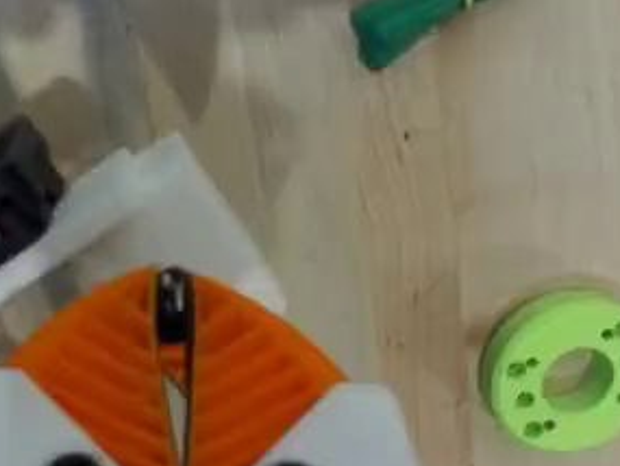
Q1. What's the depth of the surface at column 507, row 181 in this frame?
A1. Somewhere near 41.9 cm.

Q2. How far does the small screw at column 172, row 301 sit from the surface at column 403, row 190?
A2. Roughly 24.5 cm.

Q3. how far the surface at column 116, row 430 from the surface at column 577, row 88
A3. Around 32.8 cm.

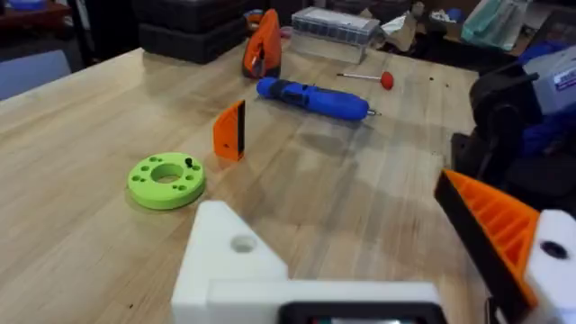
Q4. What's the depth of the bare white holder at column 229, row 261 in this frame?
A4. Somewhere near 12.6 cm.

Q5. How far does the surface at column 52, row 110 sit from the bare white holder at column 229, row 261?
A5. Roughly 54.5 cm.

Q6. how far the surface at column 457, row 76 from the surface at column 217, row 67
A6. Around 59.0 cm.

